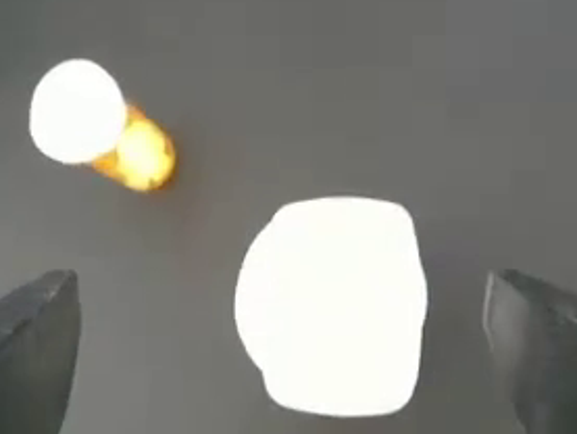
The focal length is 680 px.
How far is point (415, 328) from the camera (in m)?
0.141
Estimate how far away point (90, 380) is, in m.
0.243
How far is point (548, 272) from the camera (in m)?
0.212
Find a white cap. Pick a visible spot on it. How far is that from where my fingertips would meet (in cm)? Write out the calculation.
Where the fingertips would meet: at (280, 303), depth ≈ 11.0 cm
White cap: at (76, 122), depth ≈ 19.6 cm
Forward = object depth − fingertip depth = 19.6 − 11.0 = 8.6 cm
Right of the fingertips ≈ -5.1 cm
Down from the fingertips ≈ -3.7 cm
Straight-line distance = √(forward² + right² + down²) = √(8.6² + (-5.1)² + (-3.7)²) = 10.7 cm
